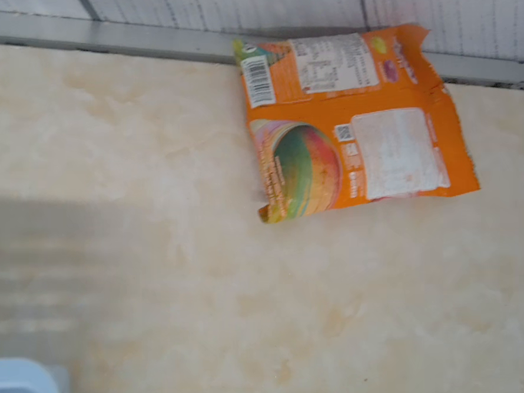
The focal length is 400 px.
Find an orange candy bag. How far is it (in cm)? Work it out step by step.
Location: (357, 126)
Opposite edges: (344, 35), (369, 202)
Size in pixels = sqrt((369 - 344)^2 + (202 - 35)^2) = 169 px
Real size: about 12.2 cm
Distance from the camera = focal length * real size / size in pixels = 400 * 12.2 / 169 = 28.9 cm
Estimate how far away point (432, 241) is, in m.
0.31
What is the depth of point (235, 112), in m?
0.30
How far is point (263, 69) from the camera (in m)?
0.29
